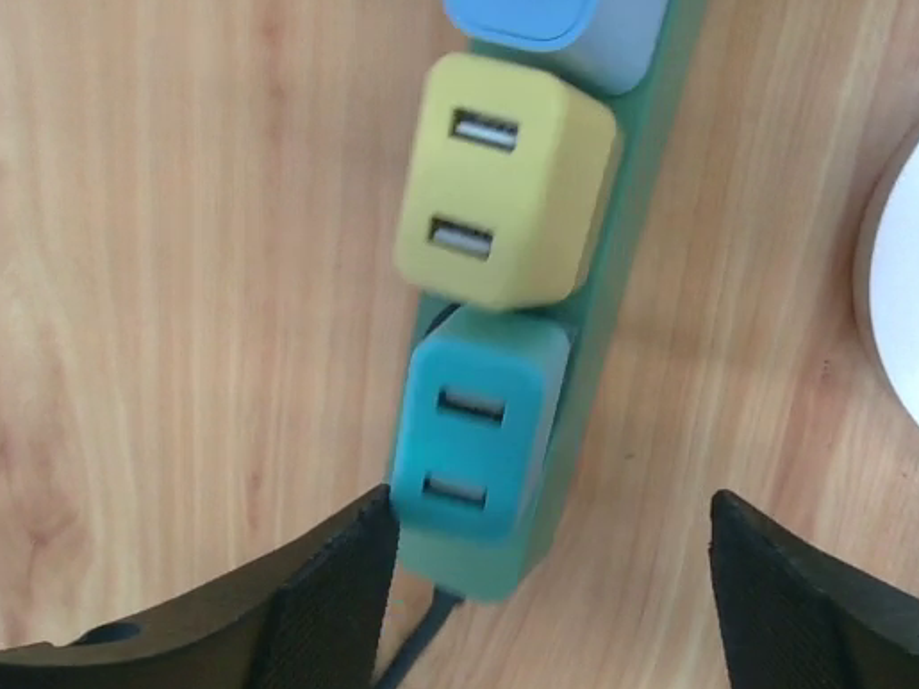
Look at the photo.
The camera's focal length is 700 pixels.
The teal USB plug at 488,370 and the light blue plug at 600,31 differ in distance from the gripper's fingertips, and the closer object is the teal USB plug.
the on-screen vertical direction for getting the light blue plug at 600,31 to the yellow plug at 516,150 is down
